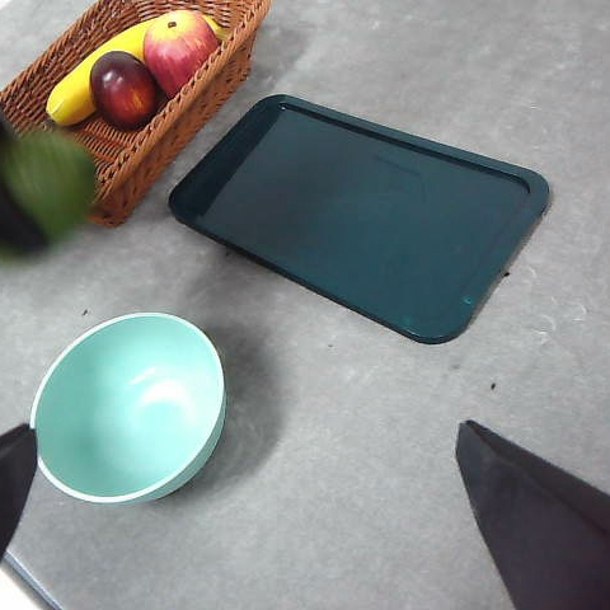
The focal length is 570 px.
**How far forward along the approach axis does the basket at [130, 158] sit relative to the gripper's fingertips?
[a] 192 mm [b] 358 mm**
b

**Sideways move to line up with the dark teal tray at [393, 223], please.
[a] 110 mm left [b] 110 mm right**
b

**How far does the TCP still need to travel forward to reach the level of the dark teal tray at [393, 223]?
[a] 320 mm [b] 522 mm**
a

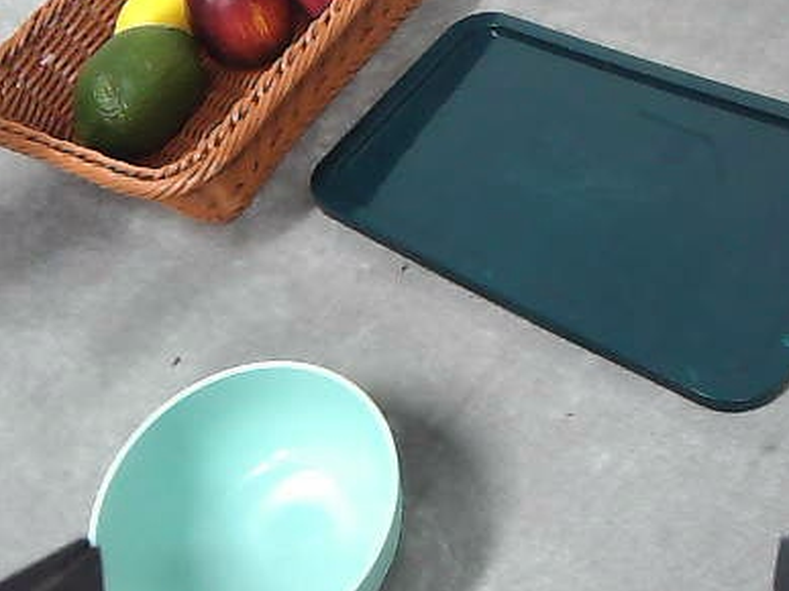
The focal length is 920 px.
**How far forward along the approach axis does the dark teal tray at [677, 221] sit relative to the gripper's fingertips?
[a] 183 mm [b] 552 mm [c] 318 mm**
c

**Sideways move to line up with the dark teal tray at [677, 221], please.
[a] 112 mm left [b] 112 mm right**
b

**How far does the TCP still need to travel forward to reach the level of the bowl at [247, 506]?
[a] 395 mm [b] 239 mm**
b

